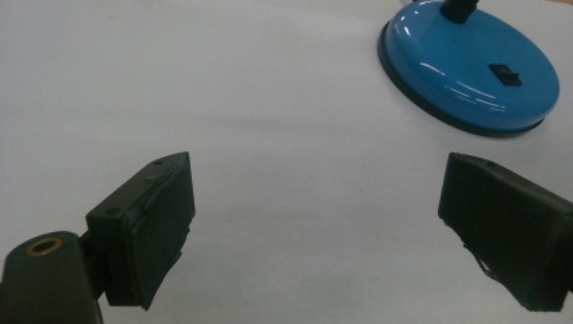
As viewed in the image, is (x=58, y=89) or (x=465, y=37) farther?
(x=465, y=37)

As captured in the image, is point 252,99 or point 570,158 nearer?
point 252,99

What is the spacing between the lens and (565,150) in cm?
21.6

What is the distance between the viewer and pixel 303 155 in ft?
0.55

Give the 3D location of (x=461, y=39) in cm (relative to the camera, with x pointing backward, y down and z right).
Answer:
(-22.5, -9.5, 13.5)

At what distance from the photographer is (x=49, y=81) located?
16.1cm

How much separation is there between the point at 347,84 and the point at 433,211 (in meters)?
0.10

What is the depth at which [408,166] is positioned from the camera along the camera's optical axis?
176 mm

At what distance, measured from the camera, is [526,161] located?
0.20 meters

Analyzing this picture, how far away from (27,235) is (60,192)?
2.0cm

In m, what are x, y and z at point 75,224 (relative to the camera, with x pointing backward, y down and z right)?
(-0.123, 0.026, -0.089)

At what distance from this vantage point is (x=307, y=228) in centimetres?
14.2

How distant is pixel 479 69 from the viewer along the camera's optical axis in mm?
208

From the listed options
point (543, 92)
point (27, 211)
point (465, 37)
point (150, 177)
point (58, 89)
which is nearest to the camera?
point (150, 177)

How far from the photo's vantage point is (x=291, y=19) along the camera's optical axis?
0.24 meters

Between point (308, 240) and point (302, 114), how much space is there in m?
0.08

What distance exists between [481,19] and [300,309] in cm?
27.7
